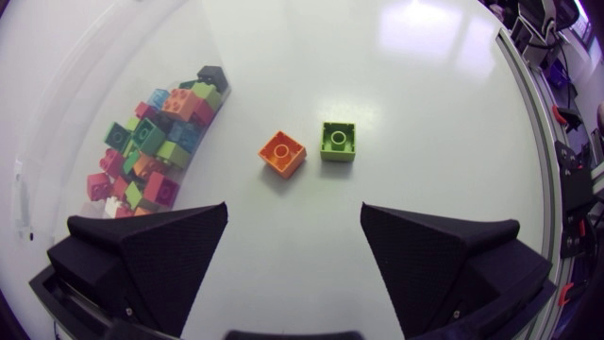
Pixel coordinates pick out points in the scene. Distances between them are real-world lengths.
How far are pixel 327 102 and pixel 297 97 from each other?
0.035 meters

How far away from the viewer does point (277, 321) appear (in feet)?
0.490

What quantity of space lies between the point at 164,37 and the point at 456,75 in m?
0.355

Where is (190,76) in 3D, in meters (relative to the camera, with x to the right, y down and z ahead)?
(-0.105, -0.079, 0.190)

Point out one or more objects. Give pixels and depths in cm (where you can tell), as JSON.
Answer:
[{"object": "orange brick", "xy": [281, 153], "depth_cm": 20.3}, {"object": "green brick", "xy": [339, 142], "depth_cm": 20.4}, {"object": "container", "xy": [66, 105]}]

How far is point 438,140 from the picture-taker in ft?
0.638

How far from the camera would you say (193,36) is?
0.172 meters

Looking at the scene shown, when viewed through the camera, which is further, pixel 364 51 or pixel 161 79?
pixel 364 51

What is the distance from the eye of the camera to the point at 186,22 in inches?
6.03

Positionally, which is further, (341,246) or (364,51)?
(364,51)

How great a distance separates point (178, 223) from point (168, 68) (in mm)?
156

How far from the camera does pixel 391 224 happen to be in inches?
3.00

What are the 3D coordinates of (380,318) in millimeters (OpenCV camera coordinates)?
(77, 145, 135)

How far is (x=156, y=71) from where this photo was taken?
0.145 metres

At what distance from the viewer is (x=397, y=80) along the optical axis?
235mm

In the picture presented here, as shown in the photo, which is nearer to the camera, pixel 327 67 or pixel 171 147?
pixel 171 147

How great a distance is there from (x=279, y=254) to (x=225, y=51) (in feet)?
1.028

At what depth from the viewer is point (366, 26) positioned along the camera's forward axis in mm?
290
